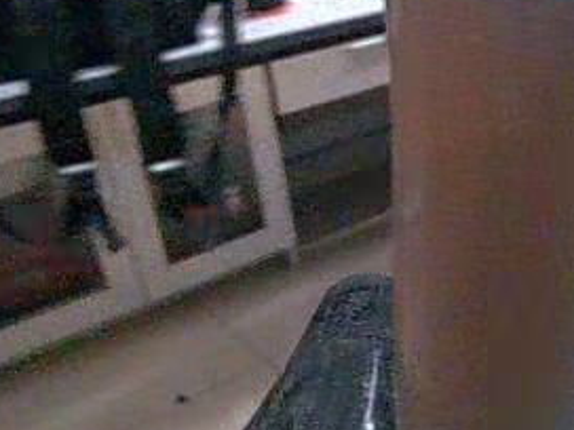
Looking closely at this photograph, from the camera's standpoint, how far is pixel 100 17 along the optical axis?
74.3 centimetres

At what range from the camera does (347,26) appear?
89.5 cm

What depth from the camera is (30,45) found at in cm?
72.5

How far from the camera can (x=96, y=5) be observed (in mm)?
740

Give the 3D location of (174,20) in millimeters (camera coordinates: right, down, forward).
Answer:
(-103, -182, 836)

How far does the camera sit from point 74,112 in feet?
2.457

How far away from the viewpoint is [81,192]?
0.763 m

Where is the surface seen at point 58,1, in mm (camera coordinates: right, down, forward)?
(-180, -171, 729)

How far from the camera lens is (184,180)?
0.783m

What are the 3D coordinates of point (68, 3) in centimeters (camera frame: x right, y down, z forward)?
(-17.8, -17.5, 75.3)

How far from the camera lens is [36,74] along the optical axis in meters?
0.733

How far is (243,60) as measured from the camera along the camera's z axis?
2.819ft
